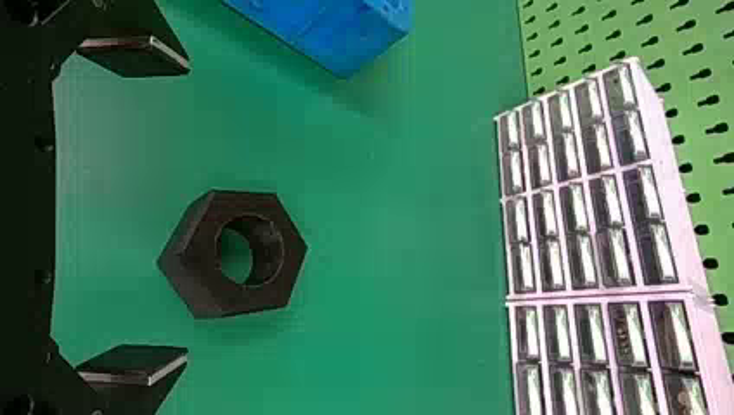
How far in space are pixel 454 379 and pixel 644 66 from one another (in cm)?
63.2

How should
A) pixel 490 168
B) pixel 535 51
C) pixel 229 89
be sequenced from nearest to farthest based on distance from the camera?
pixel 229 89
pixel 490 168
pixel 535 51

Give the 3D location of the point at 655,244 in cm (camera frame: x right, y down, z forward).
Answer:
(34.7, 4.1, 44.8)

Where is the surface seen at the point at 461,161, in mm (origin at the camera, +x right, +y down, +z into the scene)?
(141, -75, 569)

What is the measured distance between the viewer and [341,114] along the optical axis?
0.42 meters

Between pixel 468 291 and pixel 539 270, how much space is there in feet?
0.40

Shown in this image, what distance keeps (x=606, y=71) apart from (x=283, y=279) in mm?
559

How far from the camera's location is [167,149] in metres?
0.28

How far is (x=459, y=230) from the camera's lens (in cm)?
52.8

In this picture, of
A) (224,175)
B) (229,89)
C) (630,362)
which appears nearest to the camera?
(224,175)

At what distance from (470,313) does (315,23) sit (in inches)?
15.64

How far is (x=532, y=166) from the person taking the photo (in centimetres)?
59.8

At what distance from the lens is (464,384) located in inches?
18.24

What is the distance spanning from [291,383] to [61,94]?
26.7 cm

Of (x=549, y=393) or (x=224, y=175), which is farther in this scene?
(x=549, y=393)

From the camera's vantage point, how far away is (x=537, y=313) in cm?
53.1

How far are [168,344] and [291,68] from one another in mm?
277

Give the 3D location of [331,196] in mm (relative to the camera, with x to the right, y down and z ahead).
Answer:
(-38, -15, 383)

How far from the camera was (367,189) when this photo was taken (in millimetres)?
421

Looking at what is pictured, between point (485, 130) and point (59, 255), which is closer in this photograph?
point (59, 255)

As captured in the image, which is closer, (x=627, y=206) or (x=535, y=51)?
(x=627, y=206)

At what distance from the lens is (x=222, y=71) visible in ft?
1.07

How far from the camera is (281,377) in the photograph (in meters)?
0.30
